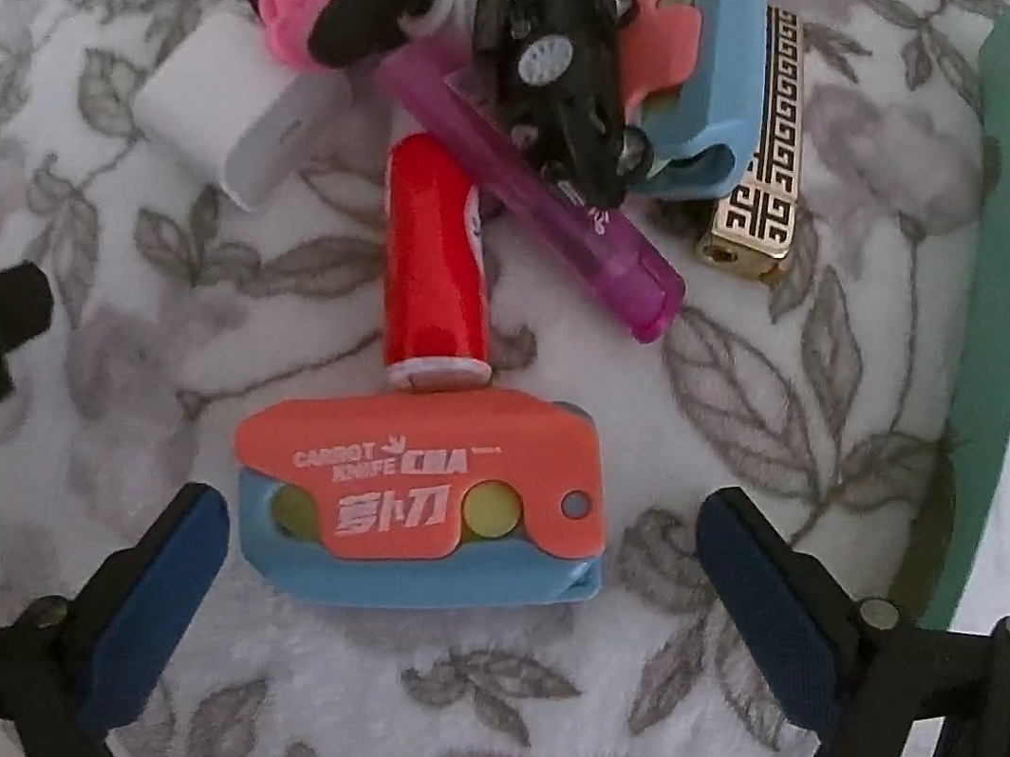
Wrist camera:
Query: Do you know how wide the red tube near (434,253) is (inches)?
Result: 0.7 inches
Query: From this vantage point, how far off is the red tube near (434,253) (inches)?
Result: 4.3 inches
